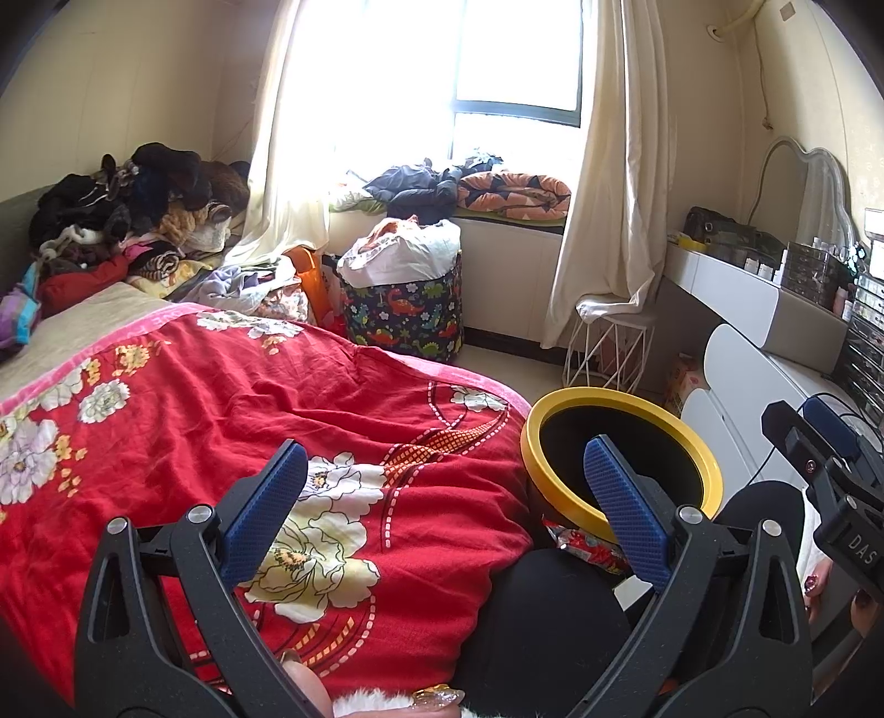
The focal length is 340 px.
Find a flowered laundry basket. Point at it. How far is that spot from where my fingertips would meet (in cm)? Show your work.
Where the fingertips would meet: pixel (441, 440), depth ≈ 13.1 cm
Flowered laundry basket: pixel (415, 317), depth ≈ 132.9 cm
Ahead = object depth - fingertip depth = 132.9 - 13.1 = 119.8 cm
Right of the fingertips ≈ -10.1 cm
Down from the fingertips ≈ -16.8 cm
Straight-line distance = √(ahead² + right² + down²) = √(119.8² + (-10.1)² + (-16.8)²) = 121.4 cm
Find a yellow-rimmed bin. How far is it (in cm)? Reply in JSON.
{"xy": [658, 444], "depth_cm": 41.9}
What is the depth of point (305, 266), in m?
1.602
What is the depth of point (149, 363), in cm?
41.9
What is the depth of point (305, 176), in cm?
158.6
